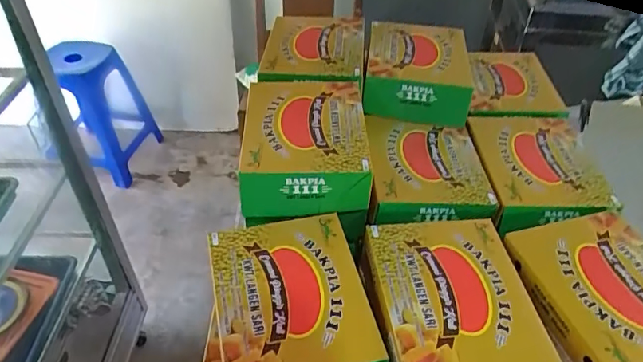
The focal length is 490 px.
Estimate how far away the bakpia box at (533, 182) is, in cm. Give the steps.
Endpoints: (495, 219), (613, 192)
Actual size ~ 13.7 cm
Size in pixels = sqrt((613 - 495)**2 + (219 - 192)**2) = 121 px
Depth = focal length * actual size / size in pixels = 490 * 13.7 / 121 = 55.5 cm
